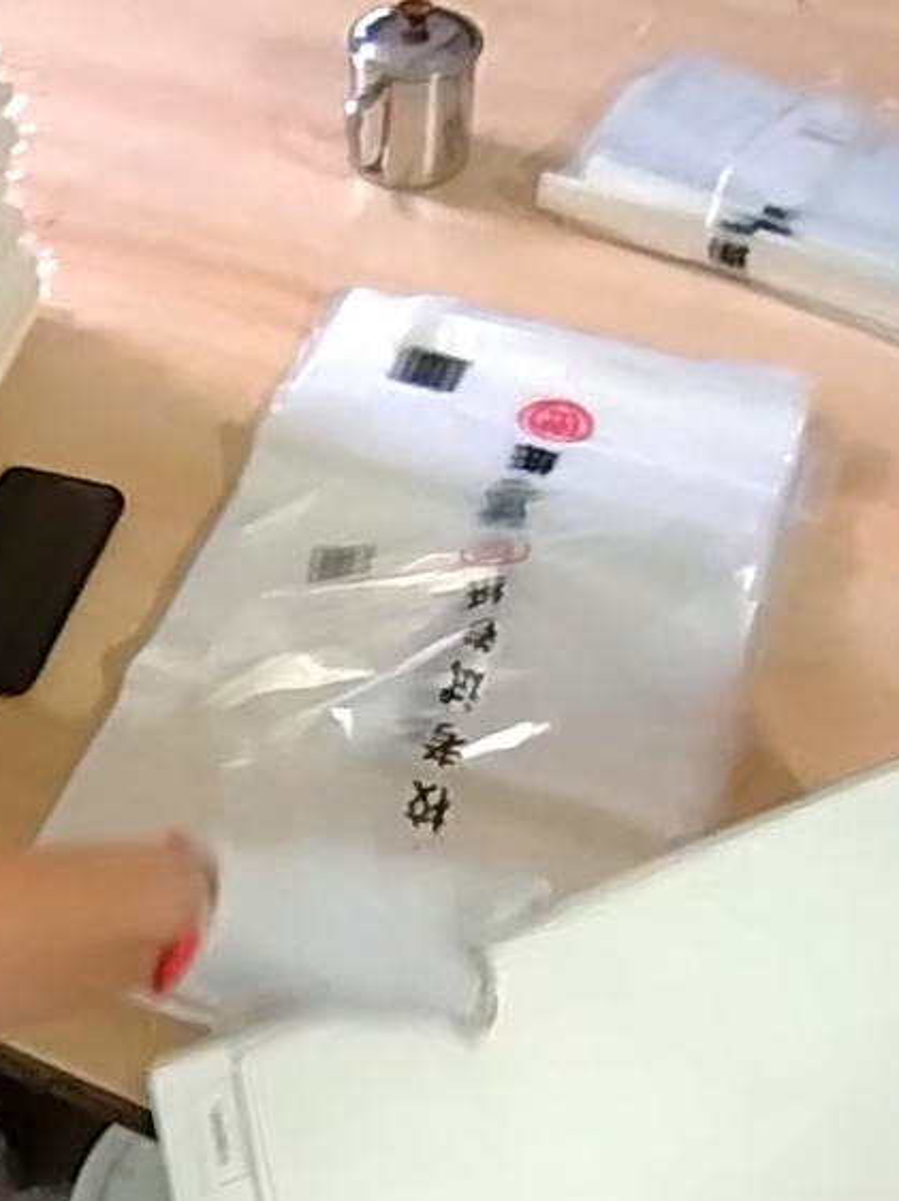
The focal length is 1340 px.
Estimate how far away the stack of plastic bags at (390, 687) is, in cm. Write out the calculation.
Opposite edges: (599, 336), (229, 1028)
Physical size ≈ 41.8 cm
Size in pixels = sqrt((599 - 229)^2 + (1028 - 336)^2) = 785 px
Depth = focal length * physical size / size in pixels = 1340 * 41.8 / 785 = 71.4 cm
